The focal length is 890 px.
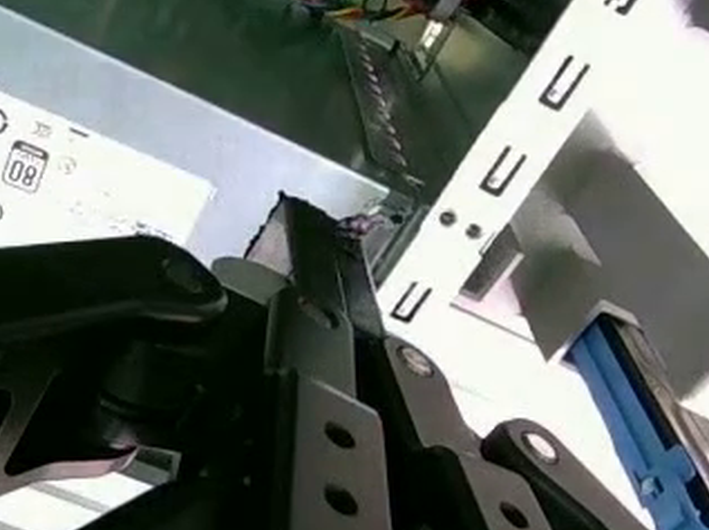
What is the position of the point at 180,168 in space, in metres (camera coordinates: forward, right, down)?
(0.206, -0.041, -0.023)

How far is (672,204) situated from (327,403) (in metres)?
0.331

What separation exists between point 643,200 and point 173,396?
0.933 feet

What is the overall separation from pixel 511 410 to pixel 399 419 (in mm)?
353

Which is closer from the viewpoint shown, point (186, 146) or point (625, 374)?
point (186, 146)

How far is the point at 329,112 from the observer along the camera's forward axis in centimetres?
24.1

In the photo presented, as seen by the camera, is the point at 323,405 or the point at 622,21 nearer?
the point at 323,405

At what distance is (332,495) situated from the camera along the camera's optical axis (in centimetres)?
8.4

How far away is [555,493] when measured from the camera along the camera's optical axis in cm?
11.3

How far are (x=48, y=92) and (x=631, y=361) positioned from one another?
0.249 meters

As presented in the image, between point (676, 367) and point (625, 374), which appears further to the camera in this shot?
point (625, 374)

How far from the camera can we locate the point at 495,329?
16.90 inches

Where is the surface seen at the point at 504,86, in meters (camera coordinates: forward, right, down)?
(0.195, 0.031, -0.038)

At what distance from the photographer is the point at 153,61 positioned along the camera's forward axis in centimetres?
20.4

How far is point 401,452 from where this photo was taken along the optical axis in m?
0.107

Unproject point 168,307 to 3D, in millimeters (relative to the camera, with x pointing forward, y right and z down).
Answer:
(105, -22, 5)

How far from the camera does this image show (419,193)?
21.9 cm

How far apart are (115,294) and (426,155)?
155 millimetres

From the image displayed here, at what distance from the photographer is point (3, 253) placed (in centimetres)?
9.7

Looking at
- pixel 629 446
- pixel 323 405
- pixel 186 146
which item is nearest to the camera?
pixel 323 405

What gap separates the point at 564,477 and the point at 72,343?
64 mm

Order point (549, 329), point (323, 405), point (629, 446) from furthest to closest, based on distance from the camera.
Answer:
point (549, 329) > point (629, 446) > point (323, 405)

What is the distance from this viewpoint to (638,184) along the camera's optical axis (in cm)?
36.6
